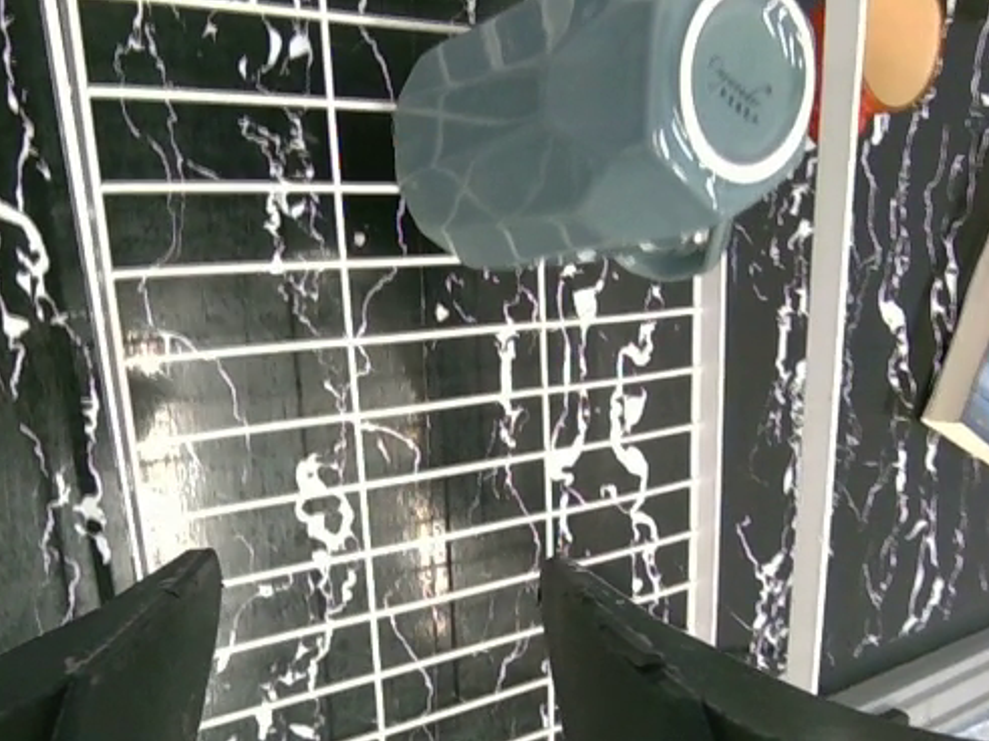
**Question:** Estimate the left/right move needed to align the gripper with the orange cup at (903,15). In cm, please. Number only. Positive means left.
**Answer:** -23.6

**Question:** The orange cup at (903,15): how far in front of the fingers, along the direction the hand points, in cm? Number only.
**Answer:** 31.2

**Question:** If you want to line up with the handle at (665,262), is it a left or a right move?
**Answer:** right

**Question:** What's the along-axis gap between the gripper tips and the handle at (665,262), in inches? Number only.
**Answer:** 6.1

